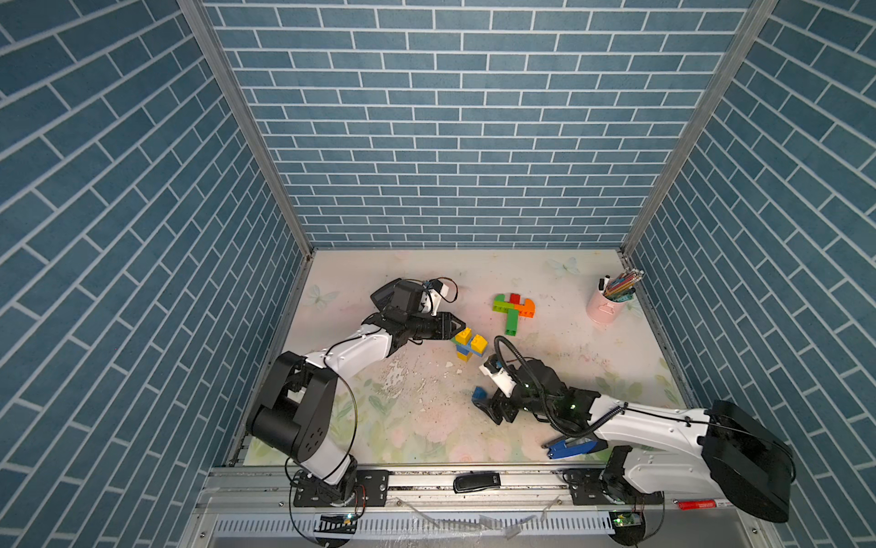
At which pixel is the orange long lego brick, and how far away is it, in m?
(528, 310), 1.043 m
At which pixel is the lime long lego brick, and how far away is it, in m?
(501, 307), 1.059 m
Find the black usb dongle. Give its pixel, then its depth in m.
(472, 481), 0.733 m
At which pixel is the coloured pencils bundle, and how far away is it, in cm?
(619, 288), 97.0 cm
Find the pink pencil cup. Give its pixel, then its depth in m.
(603, 310), 0.983 m
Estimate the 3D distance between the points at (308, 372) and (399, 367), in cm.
46.6
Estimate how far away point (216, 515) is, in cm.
72.3
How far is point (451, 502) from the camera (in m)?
0.743
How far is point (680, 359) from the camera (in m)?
1.003
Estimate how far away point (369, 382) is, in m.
0.916
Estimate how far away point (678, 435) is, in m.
0.479
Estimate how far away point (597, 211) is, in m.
1.147
